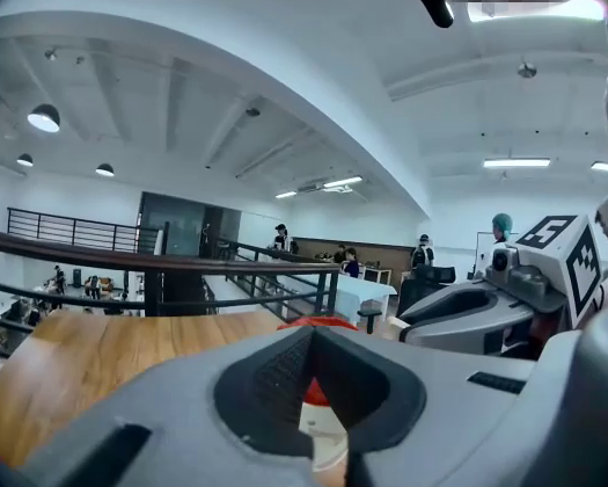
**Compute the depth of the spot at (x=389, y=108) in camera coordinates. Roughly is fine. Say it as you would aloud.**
seven feet

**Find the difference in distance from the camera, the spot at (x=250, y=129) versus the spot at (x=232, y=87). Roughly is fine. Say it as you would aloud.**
four feet

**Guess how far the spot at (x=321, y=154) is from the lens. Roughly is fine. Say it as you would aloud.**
fourteen feet

